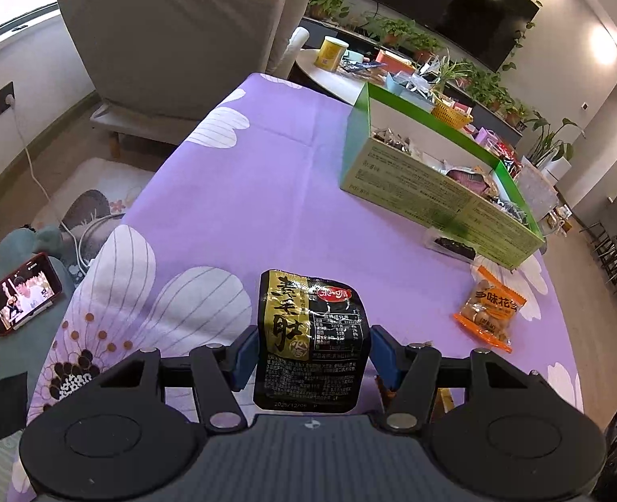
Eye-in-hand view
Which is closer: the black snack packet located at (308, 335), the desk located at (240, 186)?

the black snack packet

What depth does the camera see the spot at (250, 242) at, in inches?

about 8.8 inches

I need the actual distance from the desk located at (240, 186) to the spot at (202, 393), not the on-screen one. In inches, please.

about 8.3 inches

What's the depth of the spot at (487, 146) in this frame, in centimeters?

about 96.6 centimeters

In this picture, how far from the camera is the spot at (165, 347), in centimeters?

about 15.4 centimeters

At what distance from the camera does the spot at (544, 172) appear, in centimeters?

about 239.2 centimeters

